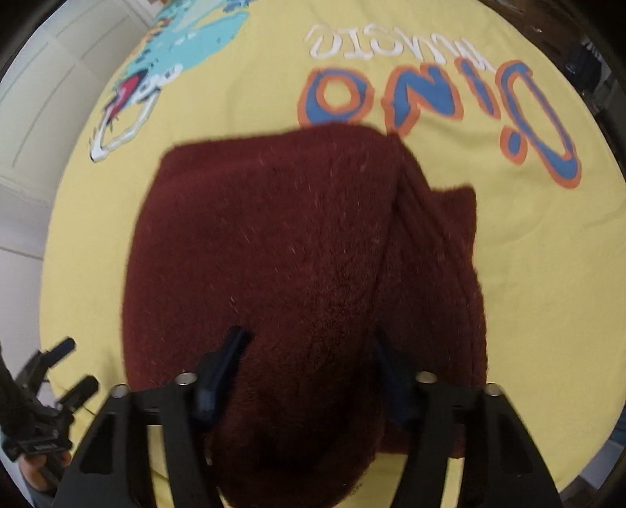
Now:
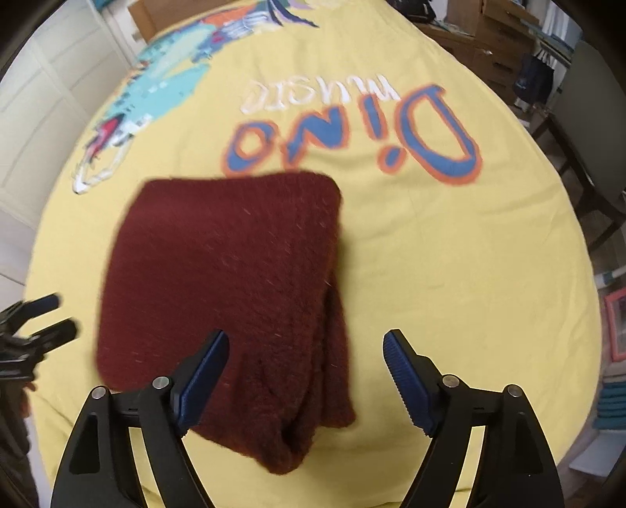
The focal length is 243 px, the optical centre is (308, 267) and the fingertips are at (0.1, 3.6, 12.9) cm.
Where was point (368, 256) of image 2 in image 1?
[500, 263]
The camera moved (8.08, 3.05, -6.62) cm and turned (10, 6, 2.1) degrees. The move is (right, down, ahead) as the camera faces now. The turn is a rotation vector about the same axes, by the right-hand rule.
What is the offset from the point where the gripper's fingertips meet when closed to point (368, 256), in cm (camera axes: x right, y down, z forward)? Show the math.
Match in image 1: (500, 263)
Lens distortion: too large to triangulate
Depth ≈ 23.0 cm
Right of the camera = (x − centre x) × depth ÷ focal length = (368 − 308) × 23.0 ÷ 243 = 5.7 cm
Down from the camera = (y − centre y) × depth ÷ focal length = (256 − 267) × 23.0 ÷ 243 = -1.0 cm
Offset = (right, down, depth) − fingertips = (5.7, -1.0, 23.0) − (0.1, 3.6, 12.9) = (5.6, -4.6, 10.1) cm
Would the fingertips close on that exact spot? no
